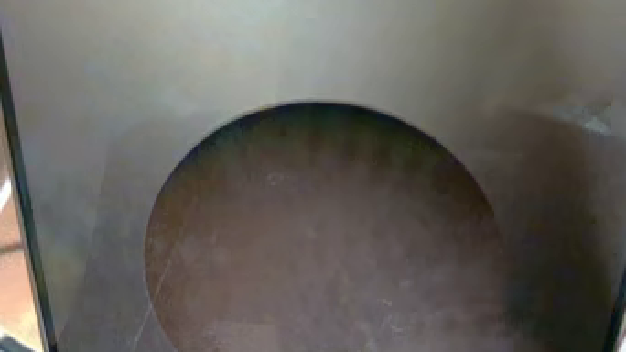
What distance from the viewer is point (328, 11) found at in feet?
0.242

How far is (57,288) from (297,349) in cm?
3.5

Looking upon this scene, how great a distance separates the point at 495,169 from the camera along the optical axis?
0.254 ft

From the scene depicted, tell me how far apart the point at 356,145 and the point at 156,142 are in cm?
2.6

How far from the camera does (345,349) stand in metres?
0.086

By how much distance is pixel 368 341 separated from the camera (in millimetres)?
85

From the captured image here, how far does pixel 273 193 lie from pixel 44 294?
3.6cm

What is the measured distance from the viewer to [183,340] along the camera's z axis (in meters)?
0.086

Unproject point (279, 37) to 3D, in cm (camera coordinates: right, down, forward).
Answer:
(-0.4, -1.7, 7.5)

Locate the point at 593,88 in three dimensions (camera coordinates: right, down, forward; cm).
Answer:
(3.5, -1.1, 7.4)

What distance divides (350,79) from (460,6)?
16 millimetres

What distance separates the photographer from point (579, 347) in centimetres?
8.4

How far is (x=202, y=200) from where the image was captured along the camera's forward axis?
81 millimetres

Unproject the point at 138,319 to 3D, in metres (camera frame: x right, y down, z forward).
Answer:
(-0.025, 0.021, 0.085)

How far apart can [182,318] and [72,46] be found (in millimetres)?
39

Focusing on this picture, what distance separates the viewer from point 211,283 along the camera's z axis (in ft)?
0.275

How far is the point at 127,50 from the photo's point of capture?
0.076 metres

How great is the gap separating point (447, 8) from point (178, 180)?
1.59 inches
